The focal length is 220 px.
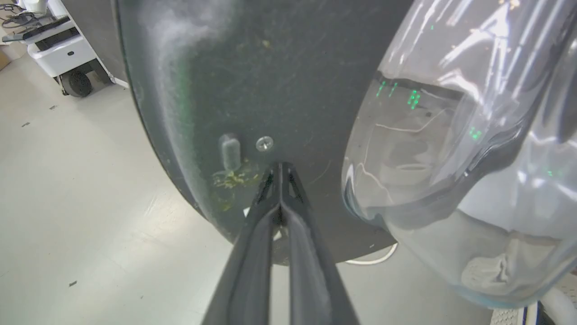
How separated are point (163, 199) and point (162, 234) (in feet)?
0.451

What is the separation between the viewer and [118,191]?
81.3cm

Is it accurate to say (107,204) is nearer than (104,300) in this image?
No

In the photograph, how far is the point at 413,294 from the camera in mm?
471

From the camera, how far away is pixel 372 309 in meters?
0.468

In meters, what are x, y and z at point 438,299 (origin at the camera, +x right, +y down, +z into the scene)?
(0.320, 0.305, 0.457)

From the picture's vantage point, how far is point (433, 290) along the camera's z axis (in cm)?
46.9

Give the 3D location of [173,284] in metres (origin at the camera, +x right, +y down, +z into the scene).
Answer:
(-0.300, 0.333, 0.568)

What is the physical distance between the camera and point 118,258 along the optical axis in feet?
2.092

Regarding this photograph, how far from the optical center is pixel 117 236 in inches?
27.24

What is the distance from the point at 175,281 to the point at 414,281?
0.589m

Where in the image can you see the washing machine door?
[270, 67]

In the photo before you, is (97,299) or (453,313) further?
(97,299)

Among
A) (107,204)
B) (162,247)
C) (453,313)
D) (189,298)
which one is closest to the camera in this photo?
(453,313)

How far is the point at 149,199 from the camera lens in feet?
2.561

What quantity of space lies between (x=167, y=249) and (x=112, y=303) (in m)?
0.177

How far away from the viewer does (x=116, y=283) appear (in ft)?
1.929

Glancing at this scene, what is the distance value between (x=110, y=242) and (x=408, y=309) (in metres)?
0.848
